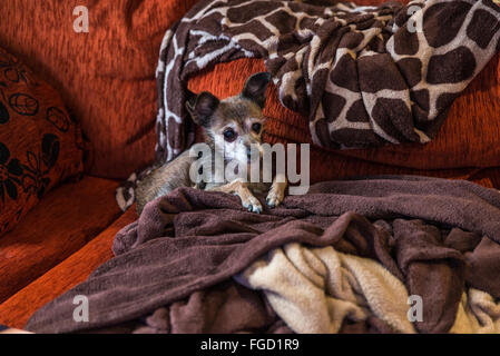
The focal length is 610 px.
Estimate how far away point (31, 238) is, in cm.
115.8
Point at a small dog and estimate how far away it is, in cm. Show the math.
Position in the image: (224, 142)
Edge pixels: (139, 214), (270, 76)
Size in pixels = √((270 - 139)² + (214 - 76)²) = 190 px
Real size ≈ 38.0 cm
Depth = focal length × real size / size in pixels = 610 × 38.0 / 190 = 122.0 cm
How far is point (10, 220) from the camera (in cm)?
115.2
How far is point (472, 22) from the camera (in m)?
1.136
